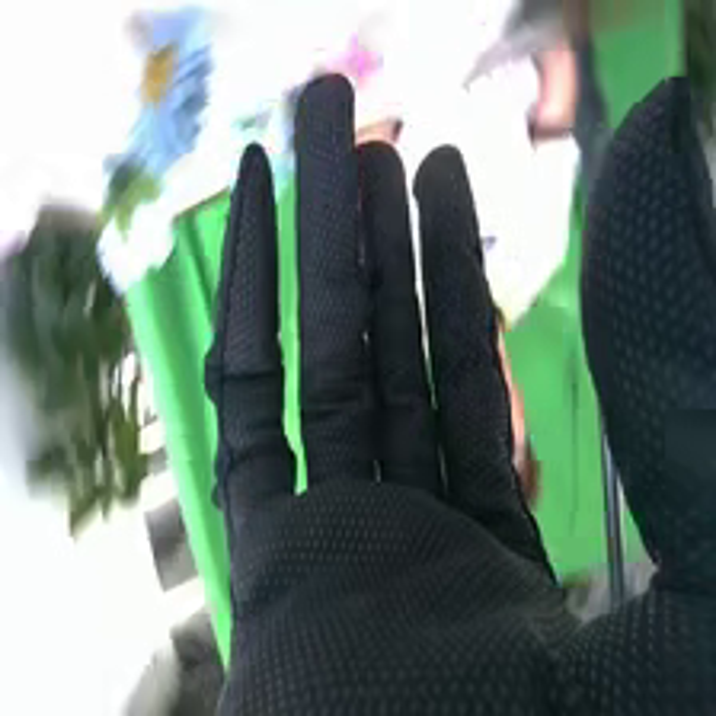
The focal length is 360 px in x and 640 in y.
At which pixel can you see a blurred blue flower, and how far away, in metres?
[174, 81], 0.136 metres

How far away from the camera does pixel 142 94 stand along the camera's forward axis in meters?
0.132

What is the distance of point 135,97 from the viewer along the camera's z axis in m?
0.132

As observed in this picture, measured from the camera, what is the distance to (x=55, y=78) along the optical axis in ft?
0.383

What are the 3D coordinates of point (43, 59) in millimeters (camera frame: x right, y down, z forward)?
(-98, -51, 111)

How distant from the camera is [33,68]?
11.2 centimetres

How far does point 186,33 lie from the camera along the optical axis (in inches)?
4.80

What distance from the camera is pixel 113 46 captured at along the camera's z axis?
4.45 inches

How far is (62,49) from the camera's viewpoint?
109 mm

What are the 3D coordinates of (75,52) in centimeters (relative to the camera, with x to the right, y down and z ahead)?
(-8.9, -5.3, 11.1)

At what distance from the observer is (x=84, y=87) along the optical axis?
0.400 ft
